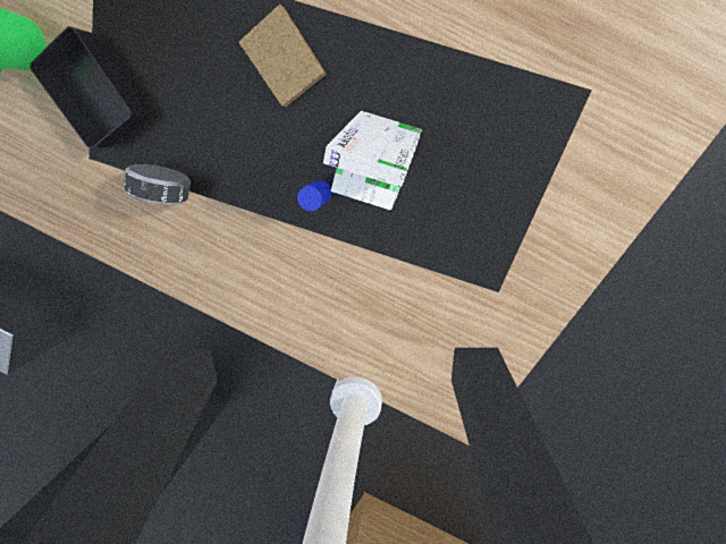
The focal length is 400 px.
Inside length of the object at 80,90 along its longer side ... 5.1 inches
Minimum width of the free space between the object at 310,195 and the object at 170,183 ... 6.8 inches
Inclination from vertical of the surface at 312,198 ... 90 deg
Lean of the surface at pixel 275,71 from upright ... 90 deg
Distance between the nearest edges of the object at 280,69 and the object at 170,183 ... 7.1 inches
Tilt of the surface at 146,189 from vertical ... 75 deg
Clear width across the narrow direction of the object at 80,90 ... 3.6 inches
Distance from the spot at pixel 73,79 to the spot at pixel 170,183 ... 9.2 inches
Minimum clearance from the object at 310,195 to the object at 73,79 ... 10.5 inches
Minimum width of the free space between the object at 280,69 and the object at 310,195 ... 4.3 inches
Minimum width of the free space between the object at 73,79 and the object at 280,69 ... 7.2 inches
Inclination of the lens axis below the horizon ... 68 deg
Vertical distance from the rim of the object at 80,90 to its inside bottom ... 1.4 inches
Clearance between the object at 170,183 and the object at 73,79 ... 2.1 inches
